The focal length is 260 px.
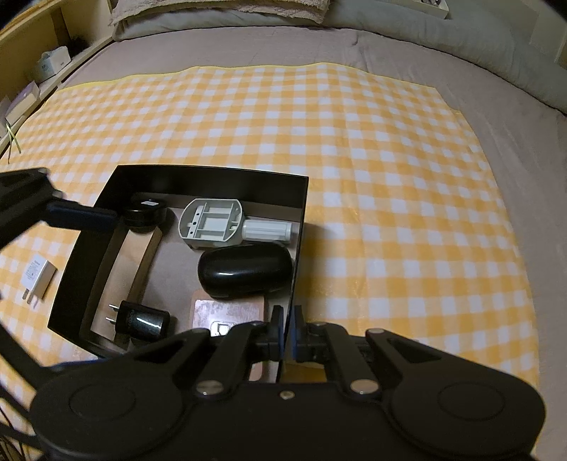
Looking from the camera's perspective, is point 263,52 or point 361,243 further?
point 263,52

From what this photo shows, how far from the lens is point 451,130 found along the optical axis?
1.208 feet

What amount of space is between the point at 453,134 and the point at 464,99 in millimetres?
195

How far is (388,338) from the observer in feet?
0.269

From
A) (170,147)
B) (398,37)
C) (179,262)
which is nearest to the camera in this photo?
(179,262)

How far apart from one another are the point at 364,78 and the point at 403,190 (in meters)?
0.275

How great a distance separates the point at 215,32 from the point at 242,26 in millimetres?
86

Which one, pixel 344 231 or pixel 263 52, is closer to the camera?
pixel 344 231

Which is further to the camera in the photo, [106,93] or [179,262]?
[106,93]

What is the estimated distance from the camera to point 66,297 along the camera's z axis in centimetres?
16.7

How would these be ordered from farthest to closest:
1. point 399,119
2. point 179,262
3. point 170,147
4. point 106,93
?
1. point 106,93
2. point 399,119
3. point 170,147
4. point 179,262

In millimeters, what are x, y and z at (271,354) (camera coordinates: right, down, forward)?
(-6, 40, 91)

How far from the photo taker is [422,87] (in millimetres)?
431

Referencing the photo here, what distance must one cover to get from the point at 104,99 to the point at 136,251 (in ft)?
1.411

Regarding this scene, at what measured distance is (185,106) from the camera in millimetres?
372

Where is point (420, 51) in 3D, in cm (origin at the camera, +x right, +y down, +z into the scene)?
(39.2, -58.1, 55.7)

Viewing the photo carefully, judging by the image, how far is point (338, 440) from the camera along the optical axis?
39mm

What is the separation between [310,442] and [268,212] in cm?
23.4

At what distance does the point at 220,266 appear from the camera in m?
0.210

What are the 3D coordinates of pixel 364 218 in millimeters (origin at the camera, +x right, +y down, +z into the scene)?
(81, -29, 275)

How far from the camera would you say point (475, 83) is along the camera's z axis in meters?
0.496

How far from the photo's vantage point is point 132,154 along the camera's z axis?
32.4 centimetres

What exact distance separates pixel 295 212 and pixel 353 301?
10.0 centimetres
